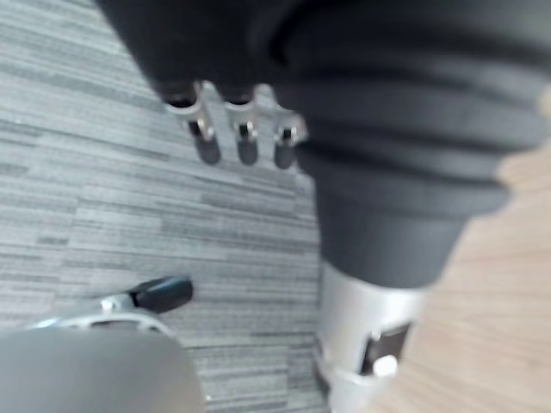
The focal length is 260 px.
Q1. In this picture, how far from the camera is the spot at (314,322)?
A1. ~65cm

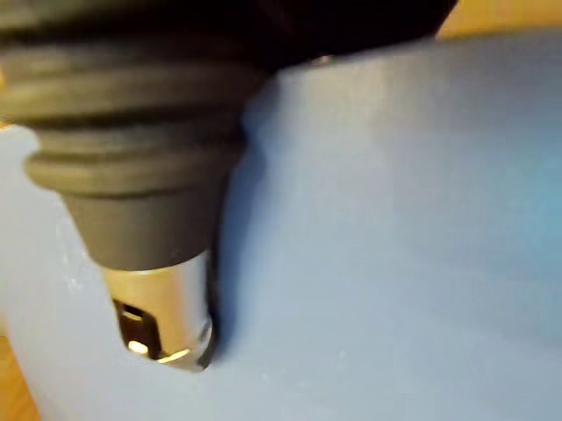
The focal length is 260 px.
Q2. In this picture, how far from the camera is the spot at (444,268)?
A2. ~11cm

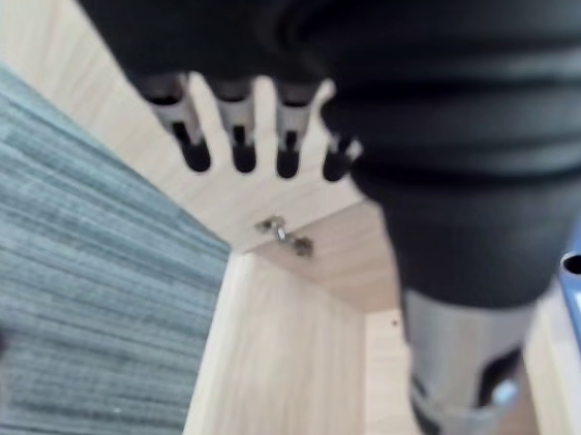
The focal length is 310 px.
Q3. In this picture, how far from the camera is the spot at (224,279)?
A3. ~57cm

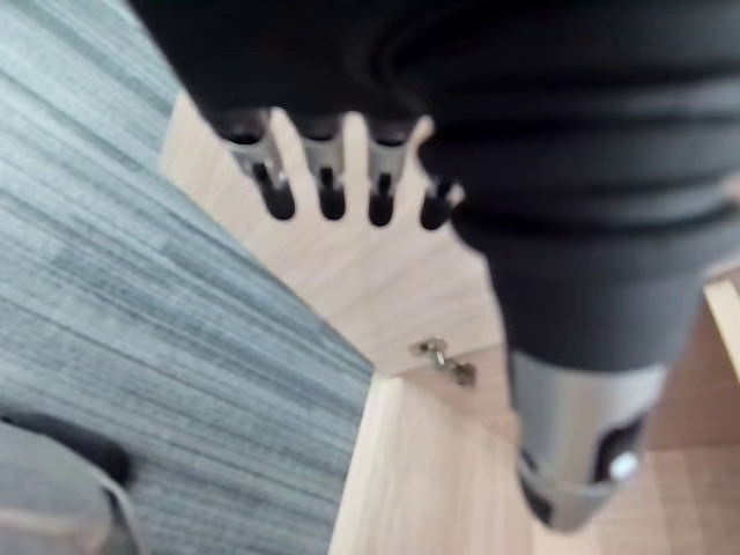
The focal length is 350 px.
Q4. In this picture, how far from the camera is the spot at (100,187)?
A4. ~44cm

